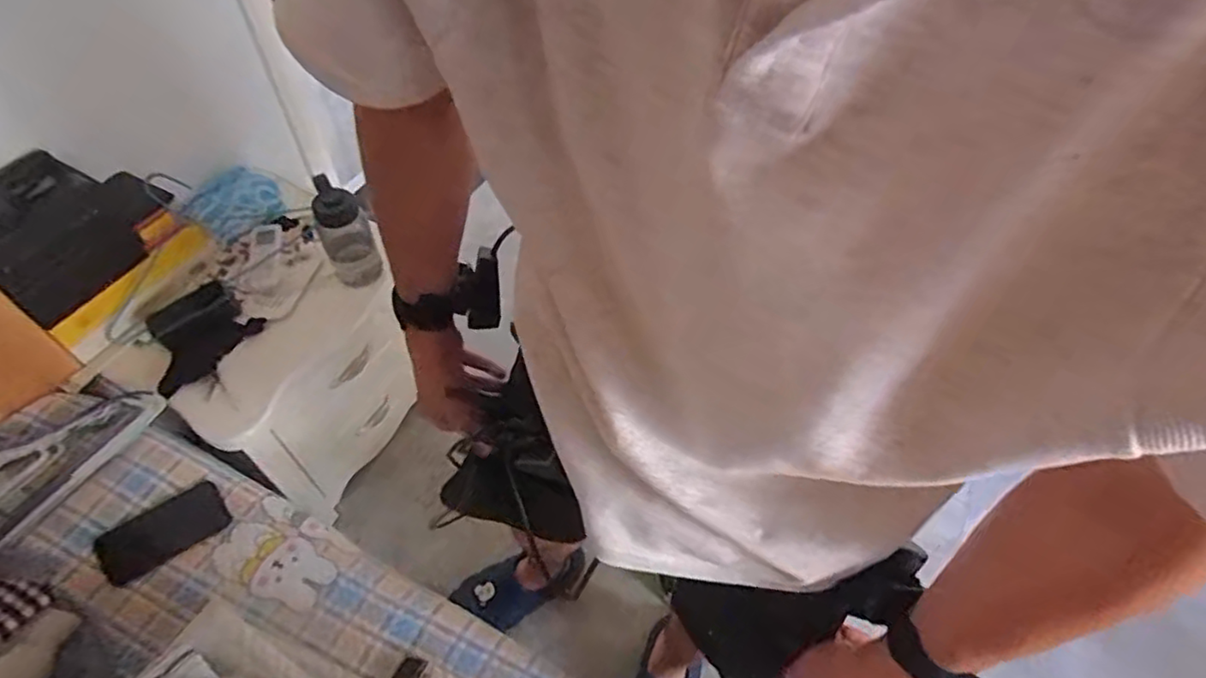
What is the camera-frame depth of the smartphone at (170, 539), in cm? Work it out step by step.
Opposite edges: (100, 567), (224, 499)
Actual span across the line of sight ~ 20.4 cm
Apparent span = sqrt((224 - 100)**2 + (567 - 499)**2) = 141 px
Focal length ~ 630 px
Distance = focal length * actual span / apparent span = 630 * 20.4 / 141 = 91.1 cm
